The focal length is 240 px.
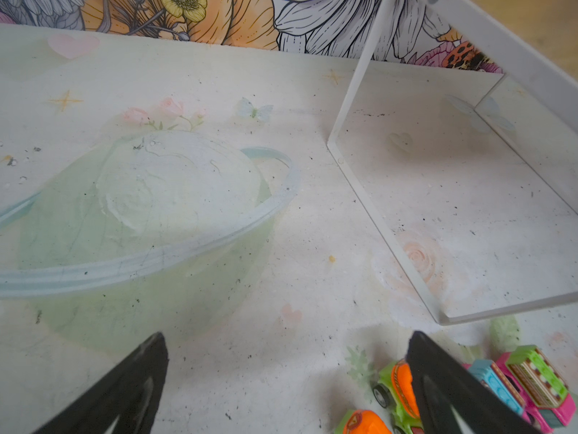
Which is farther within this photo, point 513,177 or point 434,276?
point 513,177

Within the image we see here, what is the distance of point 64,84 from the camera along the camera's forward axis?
0.848 feet

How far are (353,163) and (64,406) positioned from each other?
29.8cm

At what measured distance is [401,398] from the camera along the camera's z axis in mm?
159

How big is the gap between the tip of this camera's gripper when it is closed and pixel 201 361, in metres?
0.106

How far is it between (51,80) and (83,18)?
125mm

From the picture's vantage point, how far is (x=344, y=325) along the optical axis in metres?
0.200

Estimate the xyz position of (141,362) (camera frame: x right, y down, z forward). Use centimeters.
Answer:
(-4.6, 4.3, 7.9)

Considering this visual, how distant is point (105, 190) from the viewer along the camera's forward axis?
0.214 metres

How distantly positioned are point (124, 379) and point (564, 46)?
22.7 cm

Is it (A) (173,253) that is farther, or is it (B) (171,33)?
(B) (171,33)

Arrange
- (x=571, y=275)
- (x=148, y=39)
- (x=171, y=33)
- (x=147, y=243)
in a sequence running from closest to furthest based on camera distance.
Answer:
1. (x=147, y=243)
2. (x=571, y=275)
3. (x=148, y=39)
4. (x=171, y=33)

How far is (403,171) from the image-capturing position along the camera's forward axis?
0.963 ft

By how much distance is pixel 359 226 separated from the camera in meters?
0.246

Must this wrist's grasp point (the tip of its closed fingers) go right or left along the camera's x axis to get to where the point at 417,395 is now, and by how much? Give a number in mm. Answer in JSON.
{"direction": "right", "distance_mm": 48}

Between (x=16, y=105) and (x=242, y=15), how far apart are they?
281mm

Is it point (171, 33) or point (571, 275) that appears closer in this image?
point (571, 275)

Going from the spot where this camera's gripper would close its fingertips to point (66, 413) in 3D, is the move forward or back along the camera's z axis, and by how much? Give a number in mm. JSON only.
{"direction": "back", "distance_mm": 35}

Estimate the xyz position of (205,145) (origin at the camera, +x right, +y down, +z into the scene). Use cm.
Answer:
(-8.9, -7.1, 25.6)

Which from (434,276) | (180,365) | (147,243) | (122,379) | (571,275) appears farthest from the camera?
(571,275)

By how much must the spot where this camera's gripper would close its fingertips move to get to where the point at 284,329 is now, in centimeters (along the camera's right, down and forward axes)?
(-0.3, 3.2, 9.5)

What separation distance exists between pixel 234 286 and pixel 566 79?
0.712ft

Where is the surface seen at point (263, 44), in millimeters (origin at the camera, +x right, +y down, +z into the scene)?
(-40, -255, 378)

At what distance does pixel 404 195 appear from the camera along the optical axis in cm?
27.6

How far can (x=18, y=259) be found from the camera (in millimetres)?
178

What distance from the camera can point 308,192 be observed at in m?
0.253

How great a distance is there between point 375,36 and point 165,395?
0.285 m
